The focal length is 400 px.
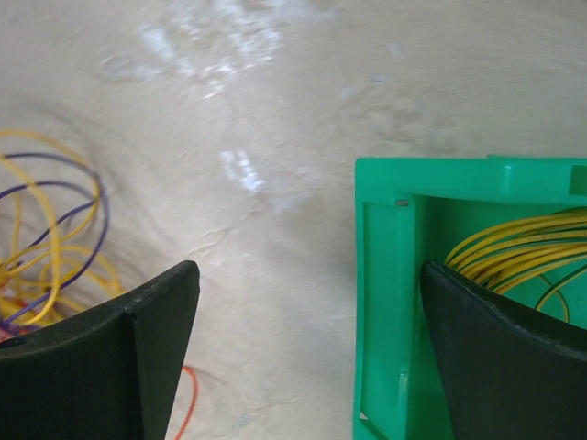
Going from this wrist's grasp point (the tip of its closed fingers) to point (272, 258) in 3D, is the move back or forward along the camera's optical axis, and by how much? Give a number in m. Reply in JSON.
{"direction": "forward", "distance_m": 0.042}

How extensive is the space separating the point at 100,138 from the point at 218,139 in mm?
64

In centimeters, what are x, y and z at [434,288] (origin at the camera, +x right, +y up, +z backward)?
(4.7, -2.3, -12.9)

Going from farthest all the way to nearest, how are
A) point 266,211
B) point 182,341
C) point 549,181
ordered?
point 266,211 > point 182,341 > point 549,181

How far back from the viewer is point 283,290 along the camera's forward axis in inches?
7.60

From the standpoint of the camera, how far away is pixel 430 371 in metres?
0.147

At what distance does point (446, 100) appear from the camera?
0.523 ft

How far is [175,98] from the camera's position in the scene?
189mm

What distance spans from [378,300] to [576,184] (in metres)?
0.073

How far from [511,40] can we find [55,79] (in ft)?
0.688

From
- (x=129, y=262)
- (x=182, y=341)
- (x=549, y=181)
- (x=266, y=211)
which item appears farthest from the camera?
(x=129, y=262)

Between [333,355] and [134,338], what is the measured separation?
0.388 feet

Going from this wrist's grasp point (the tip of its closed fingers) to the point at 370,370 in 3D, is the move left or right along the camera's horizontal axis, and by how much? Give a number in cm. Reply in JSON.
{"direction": "right", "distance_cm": 2.4}

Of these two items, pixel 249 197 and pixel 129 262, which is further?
pixel 129 262

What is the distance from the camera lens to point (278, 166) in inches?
7.18

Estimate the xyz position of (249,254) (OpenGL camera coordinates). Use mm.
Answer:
(-21, -17, -194)

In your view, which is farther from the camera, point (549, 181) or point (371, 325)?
point (371, 325)

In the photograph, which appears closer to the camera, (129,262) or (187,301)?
(187,301)

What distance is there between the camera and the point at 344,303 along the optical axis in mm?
186

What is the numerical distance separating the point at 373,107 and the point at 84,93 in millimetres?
142

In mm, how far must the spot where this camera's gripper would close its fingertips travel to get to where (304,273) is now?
40

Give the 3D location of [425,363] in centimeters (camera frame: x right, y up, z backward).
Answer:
(4.9, -5.4, -14.6)

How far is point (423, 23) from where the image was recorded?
6.16 inches

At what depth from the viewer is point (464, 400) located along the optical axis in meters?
0.104

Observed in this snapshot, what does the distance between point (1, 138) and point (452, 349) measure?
242 millimetres

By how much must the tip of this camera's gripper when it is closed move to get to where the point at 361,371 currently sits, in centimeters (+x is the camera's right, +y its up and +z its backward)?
(2.1, -4.2, -0.5)

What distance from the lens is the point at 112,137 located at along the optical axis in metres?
0.202
